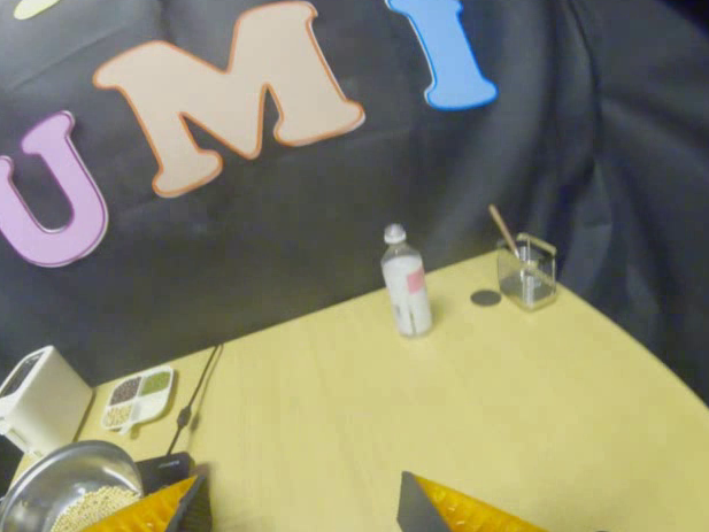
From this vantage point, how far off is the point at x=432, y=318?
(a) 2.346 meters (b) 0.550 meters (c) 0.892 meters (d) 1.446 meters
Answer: (b)
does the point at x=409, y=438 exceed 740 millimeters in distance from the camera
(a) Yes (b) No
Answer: (b)
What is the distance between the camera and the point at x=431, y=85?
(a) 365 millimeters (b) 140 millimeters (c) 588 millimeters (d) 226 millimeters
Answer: (c)
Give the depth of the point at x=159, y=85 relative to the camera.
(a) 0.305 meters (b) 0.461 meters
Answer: (b)
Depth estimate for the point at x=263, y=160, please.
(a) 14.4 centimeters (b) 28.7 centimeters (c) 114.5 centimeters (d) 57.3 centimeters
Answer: (d)
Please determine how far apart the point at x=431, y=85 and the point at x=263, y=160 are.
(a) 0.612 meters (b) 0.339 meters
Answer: (b)
